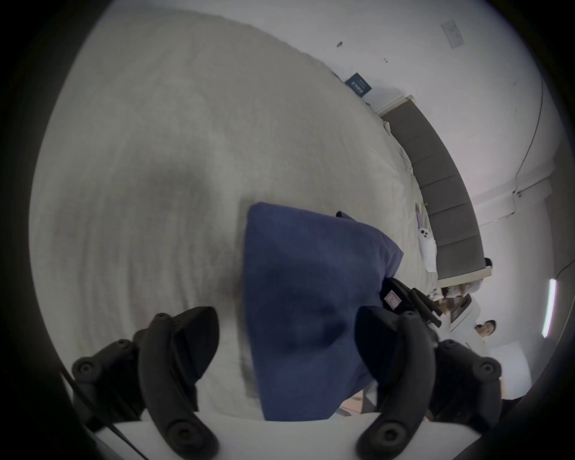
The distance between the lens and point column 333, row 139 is 271 millimetres.
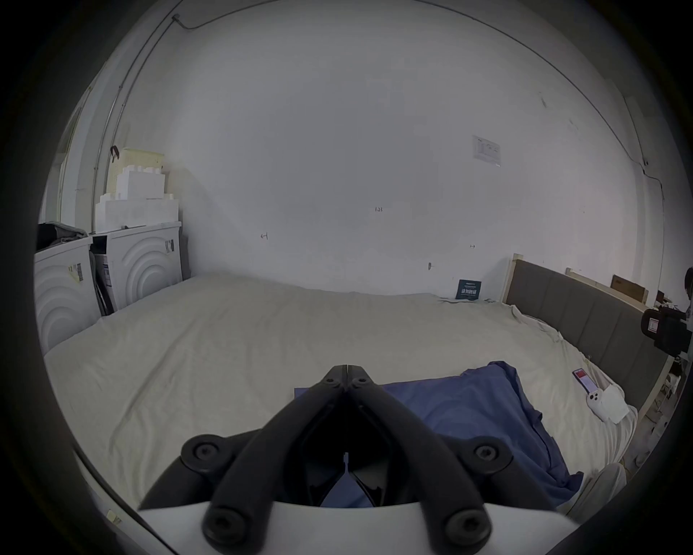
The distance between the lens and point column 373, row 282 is 1163 millimetres.
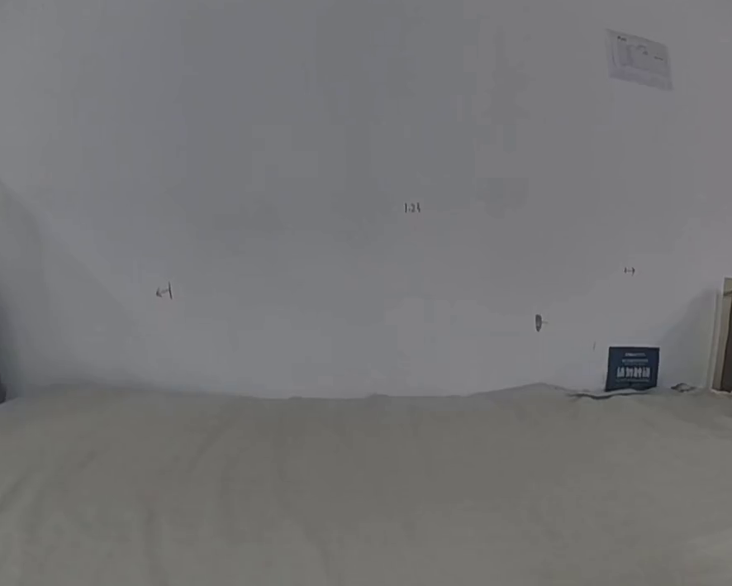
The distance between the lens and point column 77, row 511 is 491 millimetres.
